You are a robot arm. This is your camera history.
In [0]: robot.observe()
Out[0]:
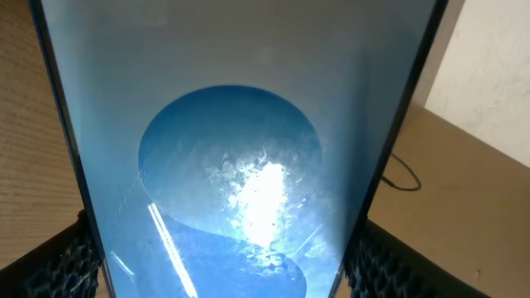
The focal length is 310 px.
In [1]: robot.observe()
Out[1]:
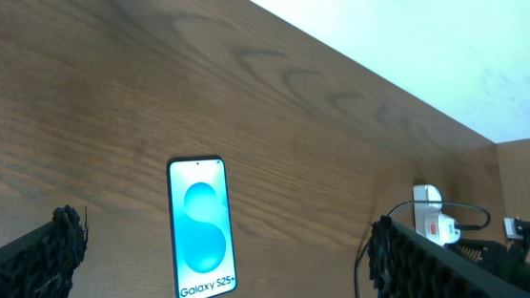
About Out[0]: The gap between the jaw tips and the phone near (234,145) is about 3.5cm.
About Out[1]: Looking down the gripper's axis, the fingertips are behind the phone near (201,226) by 20.4cm.
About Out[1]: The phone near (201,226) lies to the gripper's left.
